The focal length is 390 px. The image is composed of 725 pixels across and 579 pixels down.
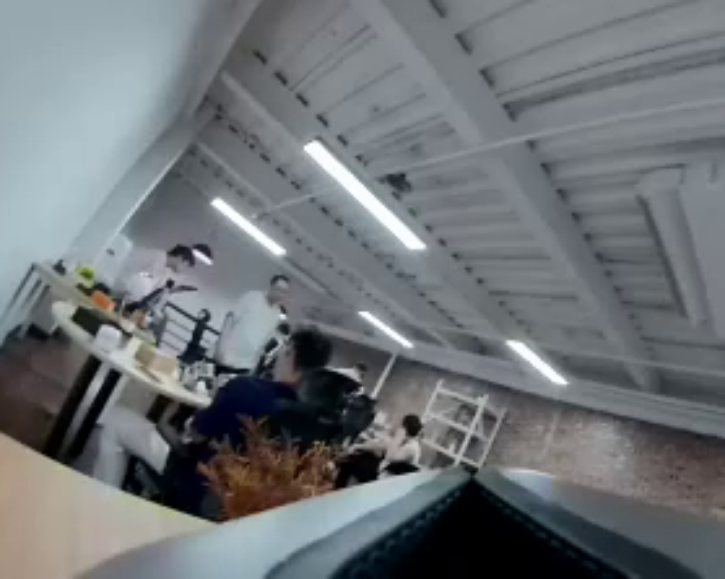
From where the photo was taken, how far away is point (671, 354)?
142.52 inches

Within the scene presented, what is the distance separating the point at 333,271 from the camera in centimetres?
620.9

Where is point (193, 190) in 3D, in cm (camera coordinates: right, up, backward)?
(-252.6, 142.7, -577.6)

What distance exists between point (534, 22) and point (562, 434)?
529.4 cm

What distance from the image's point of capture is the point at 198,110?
4231mm

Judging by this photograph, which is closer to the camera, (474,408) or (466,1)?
(466,1)

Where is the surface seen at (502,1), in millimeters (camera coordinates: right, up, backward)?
(640, 1494, -1646)

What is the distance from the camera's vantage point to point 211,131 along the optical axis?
463.3cm

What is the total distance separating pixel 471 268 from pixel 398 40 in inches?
123.92

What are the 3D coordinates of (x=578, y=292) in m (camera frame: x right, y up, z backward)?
(1.820, -0.026, -3.000)

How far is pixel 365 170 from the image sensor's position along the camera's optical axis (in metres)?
3.899

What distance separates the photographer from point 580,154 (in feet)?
7.221

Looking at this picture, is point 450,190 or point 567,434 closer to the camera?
point 450,190

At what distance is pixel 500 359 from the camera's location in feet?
18.462

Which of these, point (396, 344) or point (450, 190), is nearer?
point (450, 190)

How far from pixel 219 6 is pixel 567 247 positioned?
2813 millimetres

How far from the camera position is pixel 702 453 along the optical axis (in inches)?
140.36

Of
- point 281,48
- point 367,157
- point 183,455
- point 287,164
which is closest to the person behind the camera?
point 183,455

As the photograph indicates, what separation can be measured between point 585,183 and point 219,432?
8.578 ft

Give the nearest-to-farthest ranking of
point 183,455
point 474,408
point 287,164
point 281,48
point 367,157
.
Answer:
1. point 183,455
2. point 281,48
3. point 367,157
4. point 287,164
5. point 474,408

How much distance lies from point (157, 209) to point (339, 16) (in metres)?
4.290

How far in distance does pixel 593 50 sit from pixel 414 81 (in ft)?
4.101

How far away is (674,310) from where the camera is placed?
2922 millimetres
